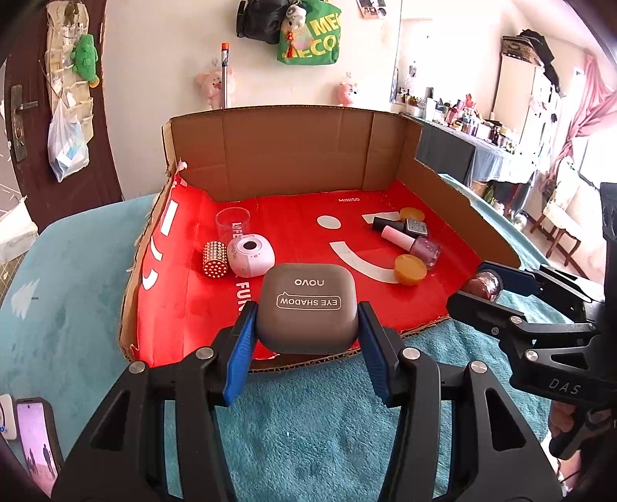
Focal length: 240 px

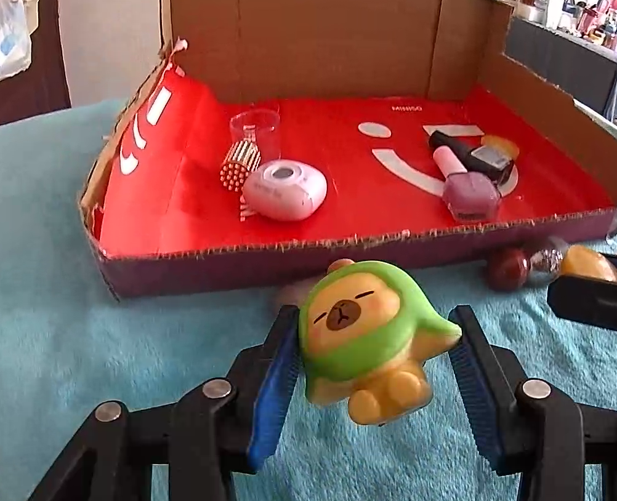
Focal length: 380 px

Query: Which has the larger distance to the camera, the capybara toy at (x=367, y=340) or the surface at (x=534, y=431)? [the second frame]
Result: capybara toy at (x=367, y=340)
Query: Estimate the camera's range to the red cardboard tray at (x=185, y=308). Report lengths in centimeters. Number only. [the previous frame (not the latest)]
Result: 17.8
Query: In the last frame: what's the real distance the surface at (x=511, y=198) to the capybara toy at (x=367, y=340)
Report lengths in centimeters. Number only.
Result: 23.9
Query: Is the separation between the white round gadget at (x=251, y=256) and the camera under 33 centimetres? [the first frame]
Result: yes
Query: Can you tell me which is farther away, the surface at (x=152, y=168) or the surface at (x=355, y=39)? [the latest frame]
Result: surface at (x=355, y=39)
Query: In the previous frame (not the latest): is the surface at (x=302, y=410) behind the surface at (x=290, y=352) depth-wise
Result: yes
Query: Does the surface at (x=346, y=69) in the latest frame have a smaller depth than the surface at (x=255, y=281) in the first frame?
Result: no
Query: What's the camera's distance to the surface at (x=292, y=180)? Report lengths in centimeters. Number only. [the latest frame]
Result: 23.4
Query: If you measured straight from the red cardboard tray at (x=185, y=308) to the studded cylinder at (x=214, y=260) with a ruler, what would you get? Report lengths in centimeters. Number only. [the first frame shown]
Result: 5.6
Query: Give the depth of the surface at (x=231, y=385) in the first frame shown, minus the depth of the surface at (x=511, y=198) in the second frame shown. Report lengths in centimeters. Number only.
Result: -20.3
